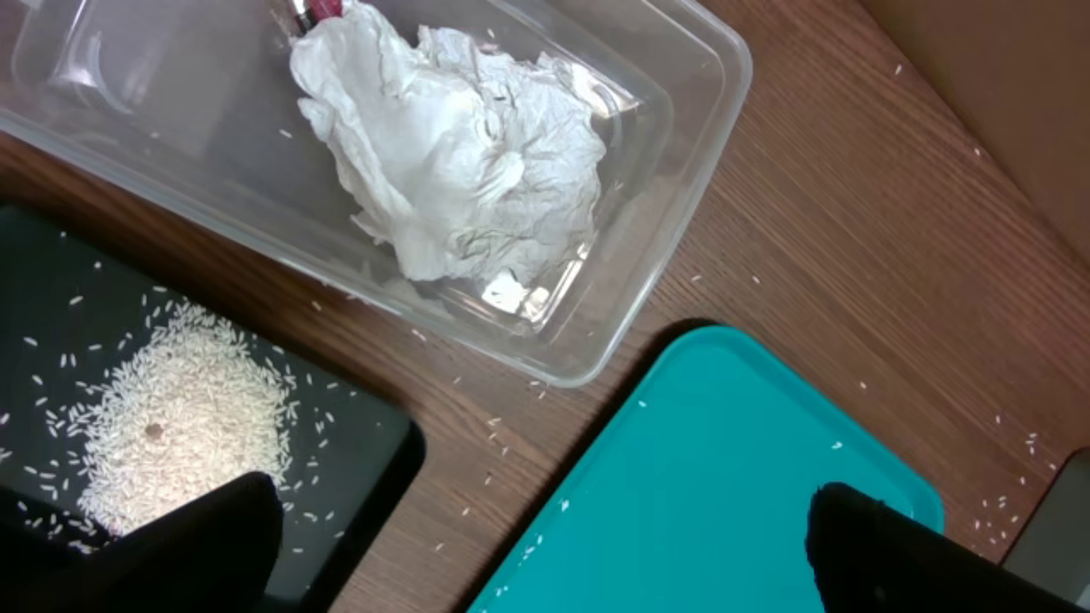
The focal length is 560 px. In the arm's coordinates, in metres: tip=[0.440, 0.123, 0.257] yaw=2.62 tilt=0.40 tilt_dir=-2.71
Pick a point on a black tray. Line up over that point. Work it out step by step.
Black tray: pixel (55, 269)
Where the gripper would land: (446, 306)
Error right in the image ≈ -0.208 m
Error up in the image ≈ 0.023 m
Image right, in the arm's axes = (cos(yaw), sin(yaw)) = (cos(2.62), sin(2.62)) = (-0.867, 0.498)
Image up, in the arm's axes = (-sin(yaw), cos(yaw)) = (-0.498, -0.867)
Move = error right · image right + error up · image up = -0.208 · (-0.867, 0.498) + 0.023 · (-0.498, -0.867) = (0.169, -0.124) m
New position = tip + move = (0.440, 0.123) + (0.169, -0.124) = (0.609, -0.001) m
Distance to move = √(0.169² + (-0.124)²) = 0.210 m
Lined up before the move (within 0.02 m)? 0.210 ≥ 0.02, so no
